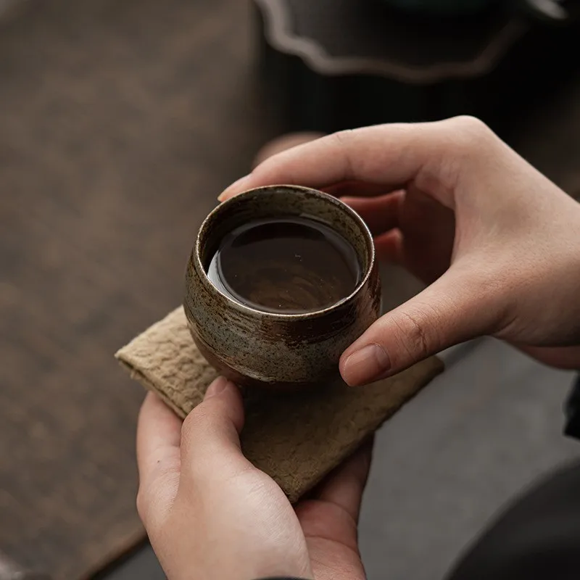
the surface at (x=489, y=253) distance from viewpoint (millimetres): 470
camera depth of the textured fabric coaster (millimetres): 475
the ceramic tea cup depth (millimetres): 419
the cup rim range from camera (millimetres): 427
the surface at (x=429, y=454)-the surface at (x=151, y=496) closer to camera: surface at (x=151, y=496)
the surface at (x=419, y=322) depth (millimetres): 442
